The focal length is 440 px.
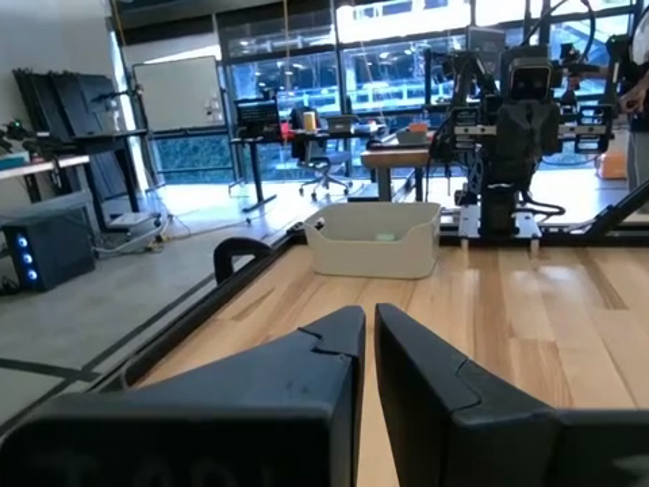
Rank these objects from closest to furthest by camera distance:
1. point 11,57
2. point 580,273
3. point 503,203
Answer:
1. point 580,273
2. point 503,203
3. point 11,57

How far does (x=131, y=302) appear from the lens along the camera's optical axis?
261.2cm

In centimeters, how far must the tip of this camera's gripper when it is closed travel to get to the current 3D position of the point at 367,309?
44.6

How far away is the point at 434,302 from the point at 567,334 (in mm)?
151

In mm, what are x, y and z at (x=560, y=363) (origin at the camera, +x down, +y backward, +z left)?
(112, -406, -221)

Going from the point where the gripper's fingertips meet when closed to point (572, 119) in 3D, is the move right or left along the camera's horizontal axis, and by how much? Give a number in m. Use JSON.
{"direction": "right", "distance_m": 0.298}

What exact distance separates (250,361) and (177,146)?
16.667 feet

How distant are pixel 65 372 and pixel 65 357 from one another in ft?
0.46

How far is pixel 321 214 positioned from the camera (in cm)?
75.3

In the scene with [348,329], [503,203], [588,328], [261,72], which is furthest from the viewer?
[261,72]

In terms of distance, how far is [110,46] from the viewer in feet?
14.79

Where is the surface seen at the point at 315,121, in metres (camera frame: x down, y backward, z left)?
(-1.099, -3.953, 0.080)

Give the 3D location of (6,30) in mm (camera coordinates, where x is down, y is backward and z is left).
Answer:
(-1764, -3612, 2639)

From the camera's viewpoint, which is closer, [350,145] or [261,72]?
[350,145]

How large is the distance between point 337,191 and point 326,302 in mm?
3652

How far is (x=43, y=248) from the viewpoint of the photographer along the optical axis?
9.351ft

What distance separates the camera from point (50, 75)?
3.73 metres

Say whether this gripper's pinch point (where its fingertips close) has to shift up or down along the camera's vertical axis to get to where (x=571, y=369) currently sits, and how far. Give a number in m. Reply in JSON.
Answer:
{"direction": "down", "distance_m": 0.095}

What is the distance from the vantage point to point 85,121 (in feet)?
12.68

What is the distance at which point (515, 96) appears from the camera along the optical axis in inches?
23.30

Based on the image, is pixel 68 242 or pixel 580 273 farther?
pixel 68 242

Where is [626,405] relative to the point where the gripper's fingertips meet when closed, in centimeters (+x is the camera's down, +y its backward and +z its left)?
(10.9, -23.5, -23.1)

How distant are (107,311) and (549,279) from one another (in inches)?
98.74

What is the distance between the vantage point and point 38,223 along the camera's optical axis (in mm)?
2817

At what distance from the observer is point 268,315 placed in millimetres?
553

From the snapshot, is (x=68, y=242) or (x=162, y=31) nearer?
(x=68, y=242)

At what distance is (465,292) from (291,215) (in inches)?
132.17
